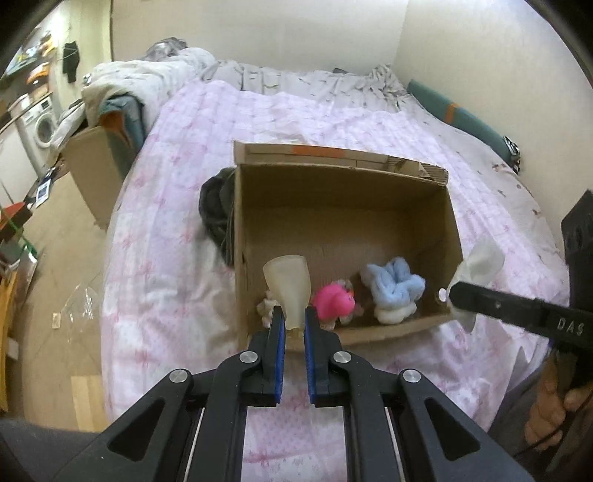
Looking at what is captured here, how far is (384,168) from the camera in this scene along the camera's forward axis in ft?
1.358

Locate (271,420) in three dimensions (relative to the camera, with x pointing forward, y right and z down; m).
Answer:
(0.202, -0.025, 0.186)

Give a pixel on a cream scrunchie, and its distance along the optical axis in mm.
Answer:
(265, 308), 272 mm

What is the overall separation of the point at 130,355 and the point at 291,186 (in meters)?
0.293

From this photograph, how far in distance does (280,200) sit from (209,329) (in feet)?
0.617

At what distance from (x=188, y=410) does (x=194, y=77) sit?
979 millimetres

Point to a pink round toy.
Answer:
(334,301)

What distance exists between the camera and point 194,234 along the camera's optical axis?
1.093ft

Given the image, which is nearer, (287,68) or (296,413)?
(296,413)

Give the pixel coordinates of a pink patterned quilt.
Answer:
[178, 237]

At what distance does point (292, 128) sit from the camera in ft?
1.841

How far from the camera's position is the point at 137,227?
1.038 ft

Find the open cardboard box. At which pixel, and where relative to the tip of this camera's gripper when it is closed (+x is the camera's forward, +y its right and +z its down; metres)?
[345, 208], offset (0.204, 0.077, -0.101)

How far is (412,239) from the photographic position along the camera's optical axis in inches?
13.50

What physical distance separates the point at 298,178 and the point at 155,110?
453mm

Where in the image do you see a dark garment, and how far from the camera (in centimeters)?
[217,211], 33.0 centimeters

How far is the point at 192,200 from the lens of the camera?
37.8 cm

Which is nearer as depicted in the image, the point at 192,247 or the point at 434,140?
the point at 192,247

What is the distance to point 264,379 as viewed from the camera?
7.1 cm

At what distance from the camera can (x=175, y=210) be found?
354 millimetres

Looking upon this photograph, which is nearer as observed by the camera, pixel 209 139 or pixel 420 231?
pixel 420 231

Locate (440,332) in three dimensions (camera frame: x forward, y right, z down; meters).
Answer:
(0.269, 0.215, 0.118)
